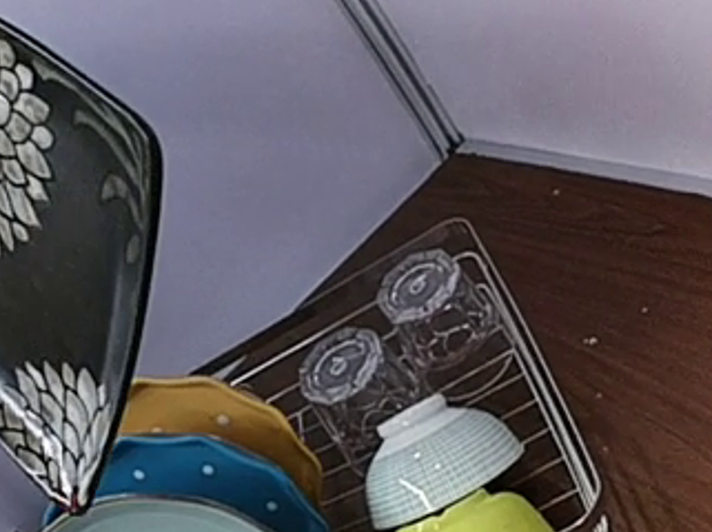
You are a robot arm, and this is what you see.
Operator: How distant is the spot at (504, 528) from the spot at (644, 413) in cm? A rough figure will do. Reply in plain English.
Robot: The spot at (644, 413) and the spot at (504, 528) are 17 cm apart.
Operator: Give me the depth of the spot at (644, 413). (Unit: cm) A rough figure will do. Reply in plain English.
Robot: Along the camera's viewing axis, the spot at (644, 413) is 49 cm out.
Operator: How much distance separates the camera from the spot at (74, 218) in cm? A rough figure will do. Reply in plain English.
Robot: The range from the camera to the spot at (74, 218) is 26 cm.
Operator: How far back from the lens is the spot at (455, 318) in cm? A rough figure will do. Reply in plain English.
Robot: The distance from the camera to the spot at (455, 318) is 53 cm.
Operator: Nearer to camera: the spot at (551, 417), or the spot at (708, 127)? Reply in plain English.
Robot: For the spot at (551, 417) versus the spot at (708, 127), closer to the camera is the spot at (551, 417).
